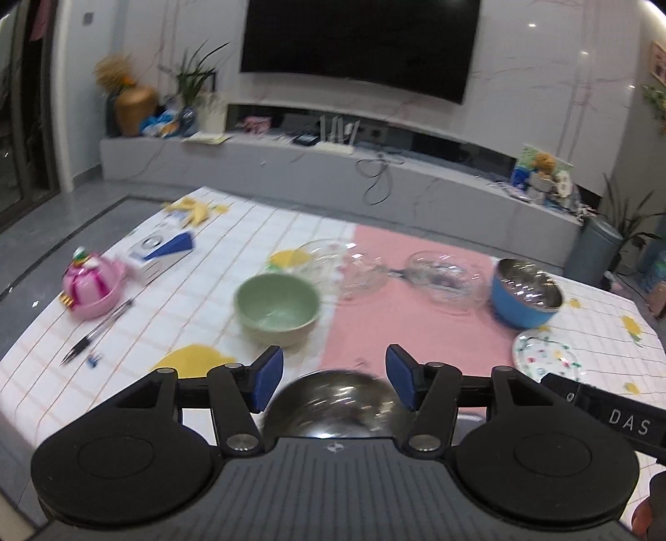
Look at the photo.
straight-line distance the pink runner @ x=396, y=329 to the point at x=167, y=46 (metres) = 2.18
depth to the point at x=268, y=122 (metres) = 1.66
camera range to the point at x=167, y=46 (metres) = 1.37
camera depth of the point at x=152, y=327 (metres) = 0.34
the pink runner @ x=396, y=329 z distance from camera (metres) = 0.40
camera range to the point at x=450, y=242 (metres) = 1.55
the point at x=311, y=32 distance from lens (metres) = 1.22
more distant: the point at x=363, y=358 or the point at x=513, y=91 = point at x=513, y=91
